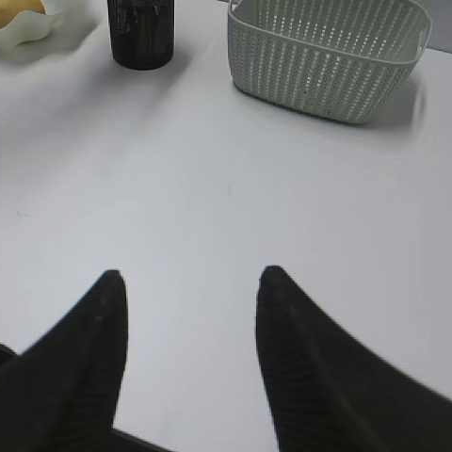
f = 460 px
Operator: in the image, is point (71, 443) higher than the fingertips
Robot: No.
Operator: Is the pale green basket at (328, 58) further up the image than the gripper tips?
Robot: Yes.
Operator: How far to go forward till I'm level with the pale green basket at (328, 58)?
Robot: About 35.8 cm.
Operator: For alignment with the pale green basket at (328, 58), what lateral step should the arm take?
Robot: Right: 13.3 cm.
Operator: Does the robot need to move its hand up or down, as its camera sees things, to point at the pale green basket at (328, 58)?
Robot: Up.
